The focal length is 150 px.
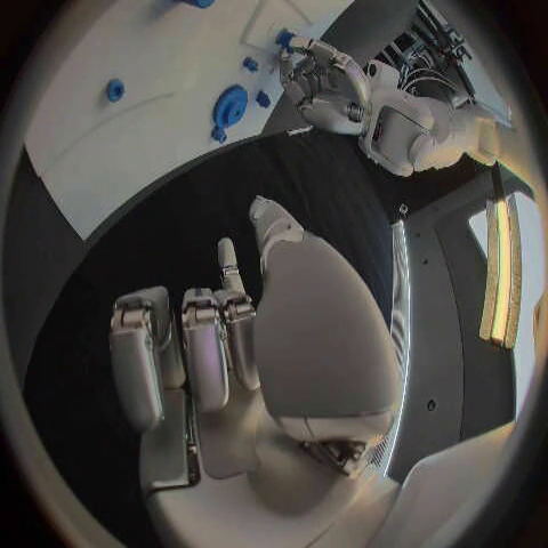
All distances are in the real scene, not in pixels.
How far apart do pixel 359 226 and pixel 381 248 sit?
598mm

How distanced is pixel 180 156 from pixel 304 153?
1.171m

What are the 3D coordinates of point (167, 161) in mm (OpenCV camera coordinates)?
(-150, -132, 171)

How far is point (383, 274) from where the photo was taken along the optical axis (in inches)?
58.62

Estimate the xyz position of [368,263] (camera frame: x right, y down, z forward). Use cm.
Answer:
(94.9, -8.5, 131.2)

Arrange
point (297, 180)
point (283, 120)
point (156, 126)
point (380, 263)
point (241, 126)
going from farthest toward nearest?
point (380, 263) → point (297, 180) → point (283, 120) → point (241, 126) → point (156, 126)

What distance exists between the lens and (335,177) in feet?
4.269

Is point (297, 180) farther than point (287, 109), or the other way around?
point (297, 180)

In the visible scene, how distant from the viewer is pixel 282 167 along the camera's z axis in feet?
2.853

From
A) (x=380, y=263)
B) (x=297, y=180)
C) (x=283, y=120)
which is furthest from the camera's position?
(x=380, y=263)

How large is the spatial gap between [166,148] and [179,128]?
0.029 metres

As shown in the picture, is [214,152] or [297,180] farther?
[297,180]

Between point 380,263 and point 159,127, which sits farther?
point 380,263

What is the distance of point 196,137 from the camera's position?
184 mm

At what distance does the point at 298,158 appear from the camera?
100.9 centimetres

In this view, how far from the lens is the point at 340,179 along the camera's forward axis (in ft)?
4.495

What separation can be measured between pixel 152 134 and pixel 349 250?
1304 millimetres

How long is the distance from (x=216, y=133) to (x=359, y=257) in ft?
4.427

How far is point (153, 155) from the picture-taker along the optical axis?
5.55 inches

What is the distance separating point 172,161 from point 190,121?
0.059 meters

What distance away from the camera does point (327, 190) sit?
3.747 ft

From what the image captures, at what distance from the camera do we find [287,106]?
0.991ft

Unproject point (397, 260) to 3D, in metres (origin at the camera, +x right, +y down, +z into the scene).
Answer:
(1.850, -0.154, 1.773)
